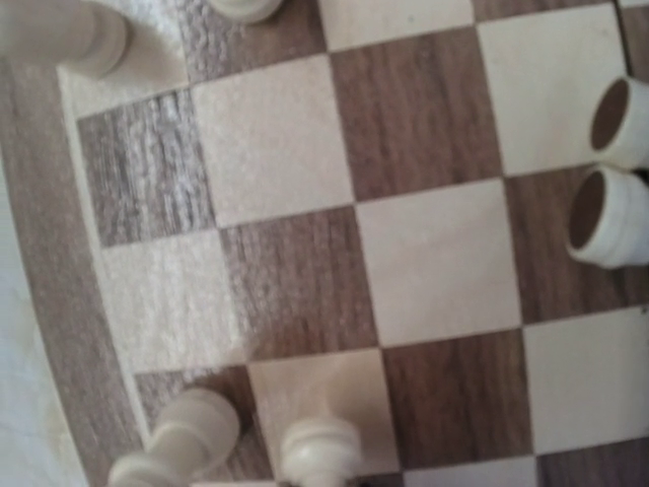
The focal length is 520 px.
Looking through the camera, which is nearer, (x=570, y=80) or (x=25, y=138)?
(x=570, y=80)

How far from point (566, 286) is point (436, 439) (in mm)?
43

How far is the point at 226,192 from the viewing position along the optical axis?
0.353 ft

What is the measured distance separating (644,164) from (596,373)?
0.149 feet

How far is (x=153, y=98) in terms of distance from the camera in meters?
0.107

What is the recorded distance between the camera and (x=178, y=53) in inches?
4.12

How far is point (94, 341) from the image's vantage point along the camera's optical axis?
119mm

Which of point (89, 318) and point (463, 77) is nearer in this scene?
point (463, 77)

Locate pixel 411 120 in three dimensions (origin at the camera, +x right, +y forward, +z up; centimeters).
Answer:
(1.8, 9.9, 2.4)

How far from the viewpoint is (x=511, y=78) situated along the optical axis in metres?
0.094

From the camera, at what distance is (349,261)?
0.346 feet

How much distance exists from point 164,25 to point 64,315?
7.3 cm

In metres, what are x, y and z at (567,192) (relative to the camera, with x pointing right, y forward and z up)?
(0.049, 0.096, 0.010)

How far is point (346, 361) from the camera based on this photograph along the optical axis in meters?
0.109

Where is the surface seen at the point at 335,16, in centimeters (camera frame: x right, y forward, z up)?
(0.3, 9.8, 4.5)

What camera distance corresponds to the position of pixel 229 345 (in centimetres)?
11.3

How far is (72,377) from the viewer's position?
0.122 meters

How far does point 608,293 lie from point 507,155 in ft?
0.116

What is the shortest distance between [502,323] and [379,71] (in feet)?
0.185

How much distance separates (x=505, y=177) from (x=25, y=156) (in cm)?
11.0
